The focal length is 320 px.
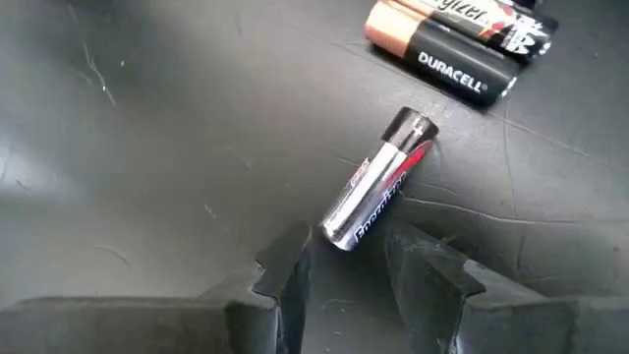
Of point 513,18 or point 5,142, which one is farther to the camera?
point 5,142

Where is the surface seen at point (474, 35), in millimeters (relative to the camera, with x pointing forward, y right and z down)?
(96, 49, -44)

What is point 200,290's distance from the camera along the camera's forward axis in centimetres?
12.6

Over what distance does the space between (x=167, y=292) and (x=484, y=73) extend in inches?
5.50

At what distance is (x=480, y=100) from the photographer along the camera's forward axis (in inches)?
3.84

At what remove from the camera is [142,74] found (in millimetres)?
137

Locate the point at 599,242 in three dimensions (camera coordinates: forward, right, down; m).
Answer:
(0.090, 0.081, 0.018)

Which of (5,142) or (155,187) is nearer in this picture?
(155,187)

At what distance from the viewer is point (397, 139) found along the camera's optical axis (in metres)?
0.100

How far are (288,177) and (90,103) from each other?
10.3 centimetres

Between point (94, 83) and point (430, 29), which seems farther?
point (94, 83)

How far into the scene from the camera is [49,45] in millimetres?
153

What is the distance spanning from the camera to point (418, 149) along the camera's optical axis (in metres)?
0.100

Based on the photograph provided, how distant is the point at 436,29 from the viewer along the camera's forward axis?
0.318 feet

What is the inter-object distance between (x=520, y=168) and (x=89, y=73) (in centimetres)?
17.9

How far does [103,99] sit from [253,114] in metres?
0.076

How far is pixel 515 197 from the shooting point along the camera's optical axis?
0.096 meters

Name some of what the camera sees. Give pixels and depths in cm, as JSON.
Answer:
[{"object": "black-and-copper Duracell battery", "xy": [442, 49], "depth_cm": 9.5}]
